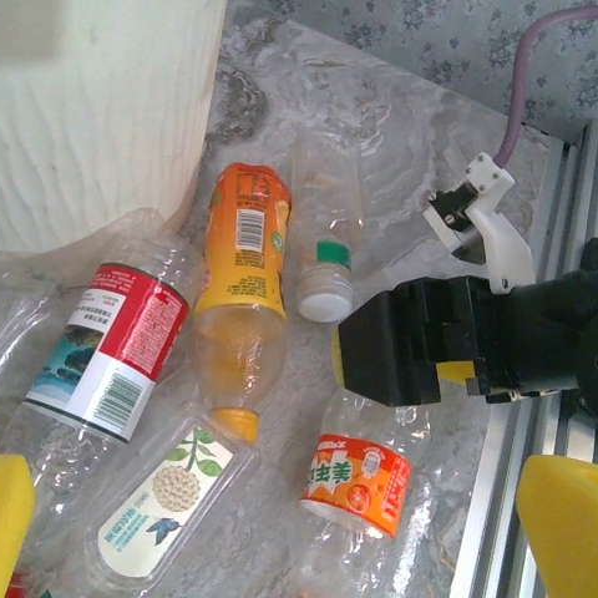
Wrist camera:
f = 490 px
On screen, is the orange label near (359, 476) positioned down or up compared with the red label near (146, 324)?
Options: down | up
-> down
Are the gripper's fingertips right or left of the orange label near (359, 476) from this viewpoint?
Options: left | right
-> left
State whether the red label near (146, 324) lies to the right or left of the orange label near (359, 476) as seen in the image.
Options: left | right
-> left
